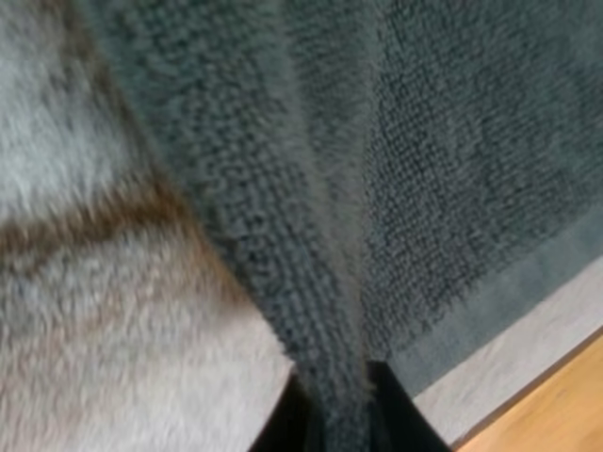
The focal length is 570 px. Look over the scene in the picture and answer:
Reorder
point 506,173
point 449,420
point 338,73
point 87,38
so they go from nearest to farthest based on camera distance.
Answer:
point 87,38 < point 338,73 < point 506,173 < point 449,420

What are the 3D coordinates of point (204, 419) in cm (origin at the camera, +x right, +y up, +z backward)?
(-2.9, -5.0, -15.6)

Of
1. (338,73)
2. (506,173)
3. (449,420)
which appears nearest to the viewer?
(338,73)

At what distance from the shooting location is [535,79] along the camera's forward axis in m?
0.139

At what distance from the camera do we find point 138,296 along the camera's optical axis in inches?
5.25

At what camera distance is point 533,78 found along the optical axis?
5.47 inches

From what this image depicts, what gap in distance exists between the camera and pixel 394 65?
4.68 inches

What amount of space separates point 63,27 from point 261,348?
0.095 metres

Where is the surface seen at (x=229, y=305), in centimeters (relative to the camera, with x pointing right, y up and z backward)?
(-2.2, -1.8, -14.9)

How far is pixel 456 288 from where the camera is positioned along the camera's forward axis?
0.150 m

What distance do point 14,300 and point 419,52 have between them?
9.8 centimetres

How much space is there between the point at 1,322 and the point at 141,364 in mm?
34

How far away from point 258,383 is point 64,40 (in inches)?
4.04

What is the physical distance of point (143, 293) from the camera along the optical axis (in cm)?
13.4

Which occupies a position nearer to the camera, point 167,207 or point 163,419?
point 167,207

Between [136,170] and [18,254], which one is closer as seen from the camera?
[136,170]

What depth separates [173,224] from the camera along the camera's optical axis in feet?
0.327

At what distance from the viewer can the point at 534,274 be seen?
166 millimetres

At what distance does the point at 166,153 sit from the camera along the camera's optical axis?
3.67 inches

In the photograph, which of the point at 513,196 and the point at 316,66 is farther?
the point at 513,196

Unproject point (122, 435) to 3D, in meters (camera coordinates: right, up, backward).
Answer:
(-0.047, -0.049, -0.143)

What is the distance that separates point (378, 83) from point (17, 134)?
0.231ft
